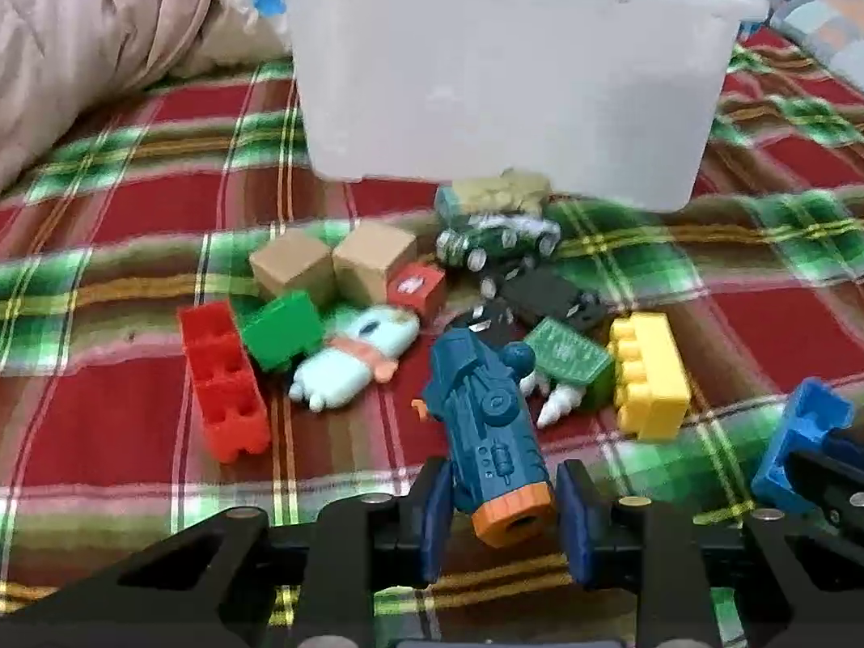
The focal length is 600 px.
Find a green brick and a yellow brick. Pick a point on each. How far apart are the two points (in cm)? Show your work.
Green brick: at (282, 328), depth ≈ 22.3 cm
Yellow brick: at (645, 372), depth ≈ 21.7 cm
Offset in the image plane ≈ 13.9 cm
Depth offset = 22.3 - 21.7 = 0.6 cm
Distance = √(offset in the image plane² + depth offset²) = √(13.9² + 0.6²) = 13.9 cm
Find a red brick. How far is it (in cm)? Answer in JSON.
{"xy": [221, 381], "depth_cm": 20.2}
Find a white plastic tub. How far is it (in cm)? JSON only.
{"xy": [504, 78], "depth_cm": 29.4}
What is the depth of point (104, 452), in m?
0.197
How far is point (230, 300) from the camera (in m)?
0.266
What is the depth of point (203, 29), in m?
0.445
